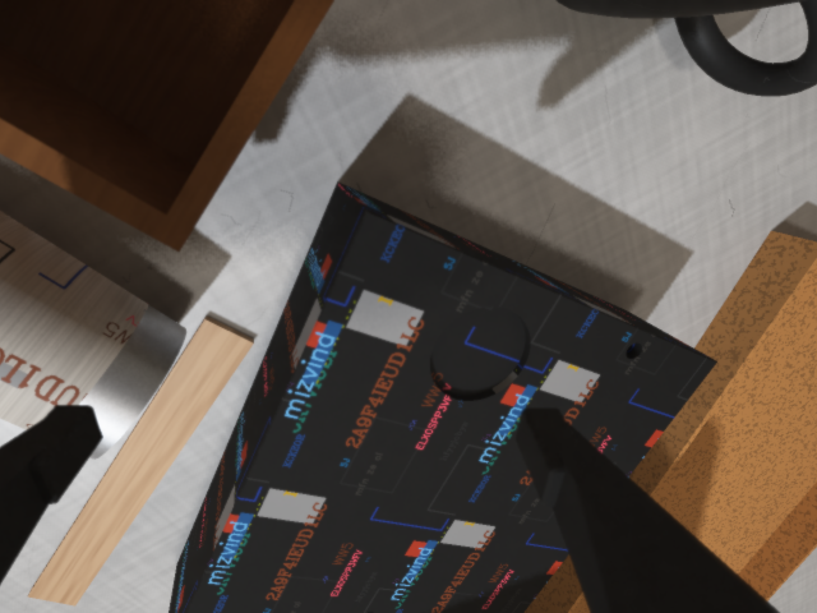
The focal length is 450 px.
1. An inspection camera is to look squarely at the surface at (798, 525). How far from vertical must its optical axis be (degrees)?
90°
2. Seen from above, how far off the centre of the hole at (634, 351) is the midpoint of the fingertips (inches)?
5.0 in
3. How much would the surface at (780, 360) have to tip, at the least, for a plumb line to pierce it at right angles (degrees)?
0°
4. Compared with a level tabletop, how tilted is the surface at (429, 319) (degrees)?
0°
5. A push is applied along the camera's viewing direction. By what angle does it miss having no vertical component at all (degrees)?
60°
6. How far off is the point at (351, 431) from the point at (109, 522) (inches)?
5.3 in
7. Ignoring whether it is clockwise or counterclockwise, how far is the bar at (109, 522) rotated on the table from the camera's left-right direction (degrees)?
51°
